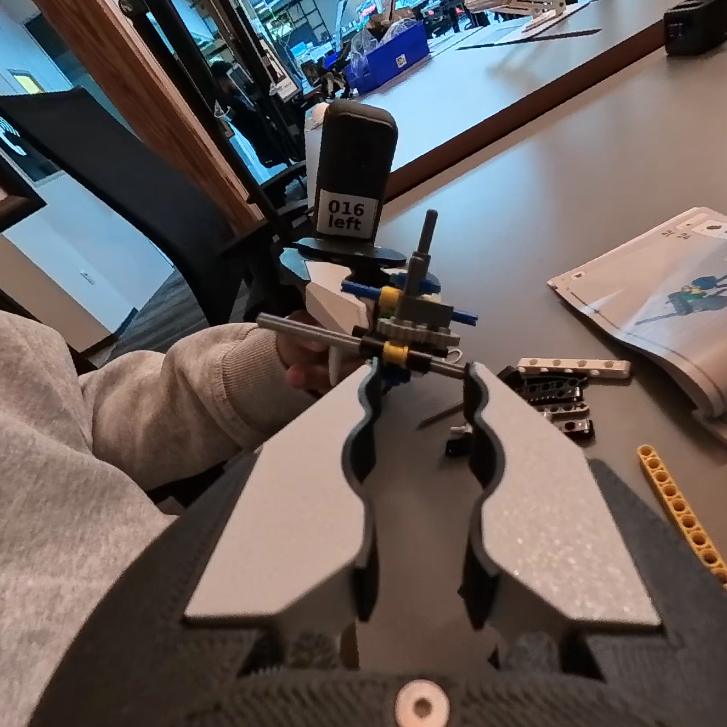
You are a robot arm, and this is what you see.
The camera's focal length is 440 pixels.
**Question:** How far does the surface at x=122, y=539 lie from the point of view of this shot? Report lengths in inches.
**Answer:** 10.2 inches

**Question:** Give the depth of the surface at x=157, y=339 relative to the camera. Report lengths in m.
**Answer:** 3.579 metres

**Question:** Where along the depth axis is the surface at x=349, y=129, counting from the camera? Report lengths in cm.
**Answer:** 28.4 centimetres

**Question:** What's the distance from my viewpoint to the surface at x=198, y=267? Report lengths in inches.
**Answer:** 44.0 inches

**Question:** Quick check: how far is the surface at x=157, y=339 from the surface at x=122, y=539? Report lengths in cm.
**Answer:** 359.5 centimetres

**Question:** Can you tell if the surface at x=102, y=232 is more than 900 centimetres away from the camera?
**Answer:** no

